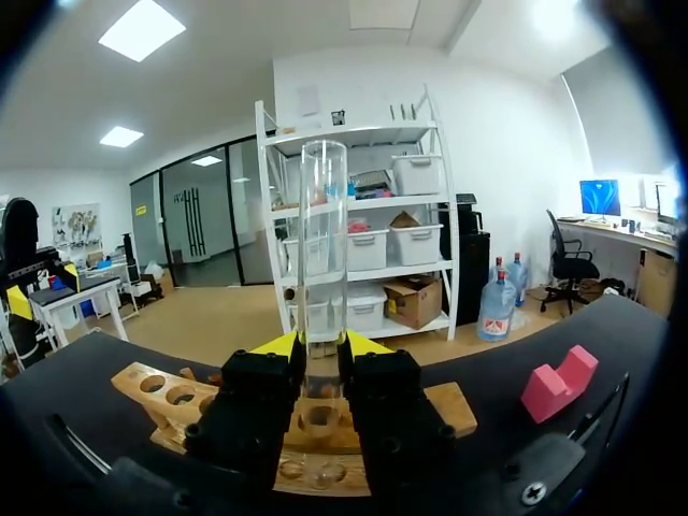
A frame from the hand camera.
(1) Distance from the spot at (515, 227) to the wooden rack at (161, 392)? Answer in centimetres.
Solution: About 240 centimeters
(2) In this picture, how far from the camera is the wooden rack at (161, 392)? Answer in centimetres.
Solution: About 10 centimeters
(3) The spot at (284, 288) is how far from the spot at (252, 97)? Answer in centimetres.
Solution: About 258 centimeters
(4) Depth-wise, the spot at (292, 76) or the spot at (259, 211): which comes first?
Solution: The spot at (292, 76)
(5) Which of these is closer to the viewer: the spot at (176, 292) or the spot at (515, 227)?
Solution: The spot at (515, 227)
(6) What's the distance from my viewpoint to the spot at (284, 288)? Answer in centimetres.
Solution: About 141 centimeters
